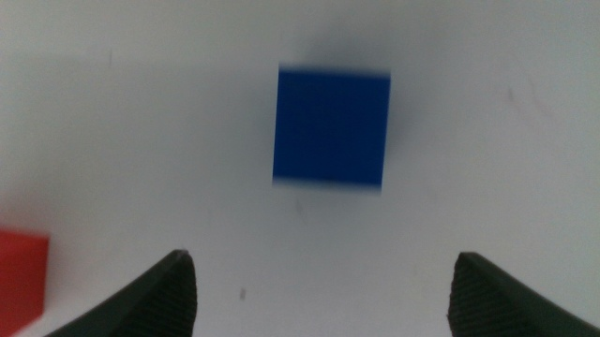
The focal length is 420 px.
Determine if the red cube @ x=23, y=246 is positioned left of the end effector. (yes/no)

yes

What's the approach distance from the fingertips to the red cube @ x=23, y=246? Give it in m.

0.108 metres

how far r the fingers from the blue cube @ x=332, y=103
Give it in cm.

9.5 centimetres

